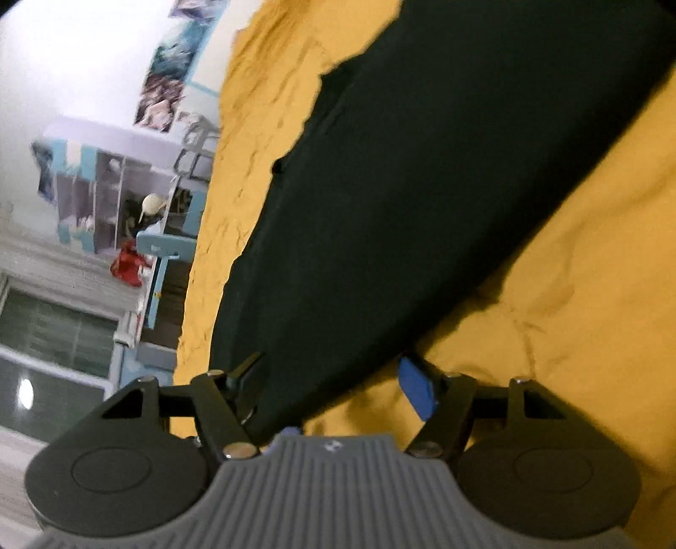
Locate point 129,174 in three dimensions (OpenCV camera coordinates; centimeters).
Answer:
(-158.5, -84.3, 197.1)

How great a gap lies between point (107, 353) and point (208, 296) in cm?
258.6

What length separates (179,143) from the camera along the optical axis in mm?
1950

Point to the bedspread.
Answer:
(570, 295)

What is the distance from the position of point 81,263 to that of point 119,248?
1.442 ft

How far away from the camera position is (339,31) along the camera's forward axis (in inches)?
18.70

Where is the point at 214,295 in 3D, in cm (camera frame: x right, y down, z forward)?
(-23.6, 2.4, 59.1)

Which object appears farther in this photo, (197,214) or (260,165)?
(197,214)

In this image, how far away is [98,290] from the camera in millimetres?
2328

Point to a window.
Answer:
[50,338]

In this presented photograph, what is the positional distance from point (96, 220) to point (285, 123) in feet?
8.396

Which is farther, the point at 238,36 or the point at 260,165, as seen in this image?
the point at 238,36

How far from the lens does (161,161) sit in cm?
184.9

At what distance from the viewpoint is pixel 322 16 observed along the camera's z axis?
28.33 inches

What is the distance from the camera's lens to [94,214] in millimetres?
2050

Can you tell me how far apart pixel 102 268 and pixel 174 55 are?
202.3 cm

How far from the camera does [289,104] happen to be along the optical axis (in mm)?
593

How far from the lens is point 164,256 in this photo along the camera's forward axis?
55.39 inches

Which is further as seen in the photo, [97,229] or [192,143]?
[97,229]
